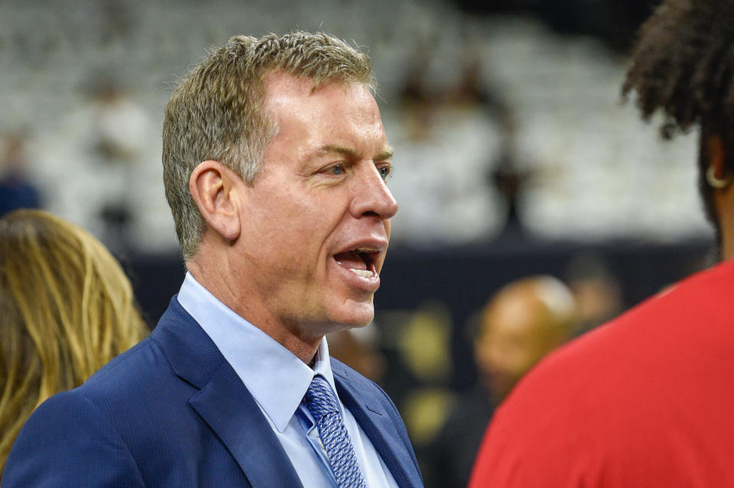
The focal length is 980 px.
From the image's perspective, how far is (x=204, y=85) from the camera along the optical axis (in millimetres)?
1740

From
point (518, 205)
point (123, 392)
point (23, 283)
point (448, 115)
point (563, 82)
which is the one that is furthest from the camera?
point (563, 82)

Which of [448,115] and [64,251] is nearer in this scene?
[64,251]

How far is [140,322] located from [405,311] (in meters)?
4.54

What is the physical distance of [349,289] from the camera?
1742 millimetres

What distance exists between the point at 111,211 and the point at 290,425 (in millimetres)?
6999

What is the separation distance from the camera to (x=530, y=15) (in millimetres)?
13164

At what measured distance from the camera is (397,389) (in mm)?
6418

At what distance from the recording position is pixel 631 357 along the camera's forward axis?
49.3 inches

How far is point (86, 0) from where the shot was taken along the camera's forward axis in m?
11.4

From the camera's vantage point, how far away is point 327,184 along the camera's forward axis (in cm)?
172

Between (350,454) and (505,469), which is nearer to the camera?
(505,469)

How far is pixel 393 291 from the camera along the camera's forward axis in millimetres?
6773

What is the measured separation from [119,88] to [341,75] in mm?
8245

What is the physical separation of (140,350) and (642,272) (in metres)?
6.14

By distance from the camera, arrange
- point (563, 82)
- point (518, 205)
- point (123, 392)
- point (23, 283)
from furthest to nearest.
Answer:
1. point (563, 82)
2. point (518, 205)
3. point (23, 283)
4. point (123, 392)

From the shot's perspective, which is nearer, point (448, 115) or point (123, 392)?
point (123, 392)

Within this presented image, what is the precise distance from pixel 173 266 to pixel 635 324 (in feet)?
18.4

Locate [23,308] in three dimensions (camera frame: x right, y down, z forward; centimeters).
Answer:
(-74, 14, 212)

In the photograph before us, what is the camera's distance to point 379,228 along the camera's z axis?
1.75m

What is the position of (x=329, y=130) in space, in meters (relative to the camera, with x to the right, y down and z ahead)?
(-0.06, -0.20, 1.71)

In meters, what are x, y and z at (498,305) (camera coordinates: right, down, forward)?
(0.65, 0.30, 4.88)

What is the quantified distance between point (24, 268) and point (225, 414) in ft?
2.65
